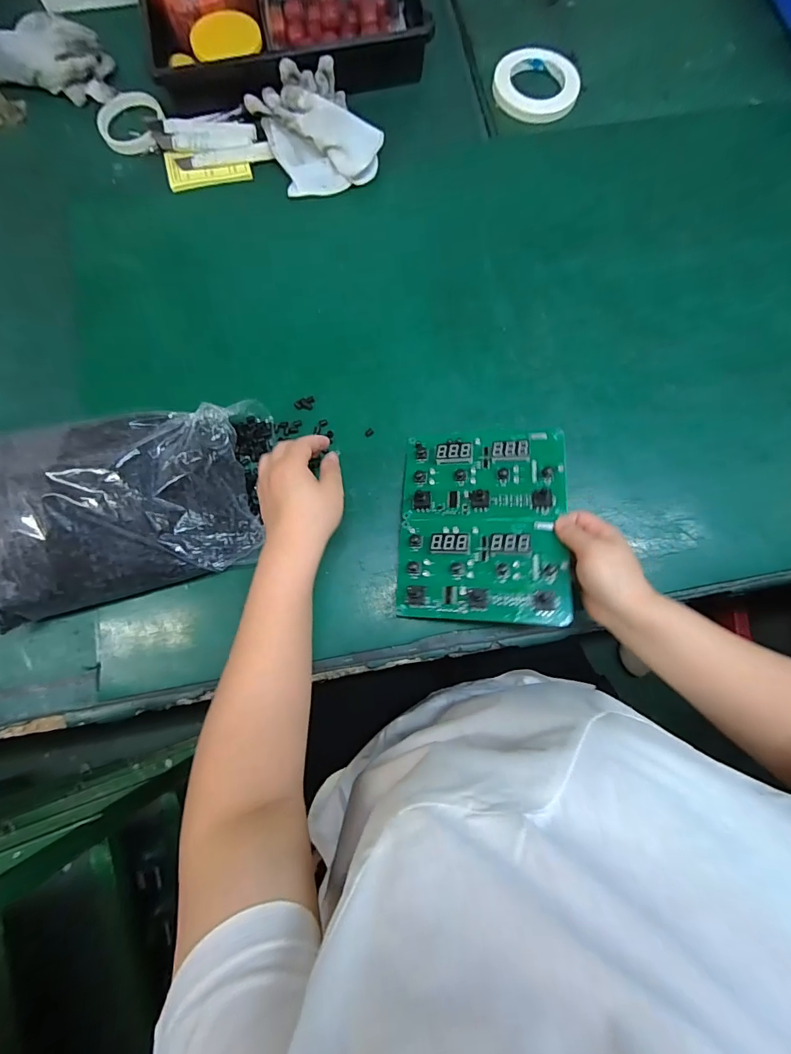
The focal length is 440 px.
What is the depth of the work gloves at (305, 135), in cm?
57.2
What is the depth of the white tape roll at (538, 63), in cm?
60.7
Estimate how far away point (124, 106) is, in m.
0.586
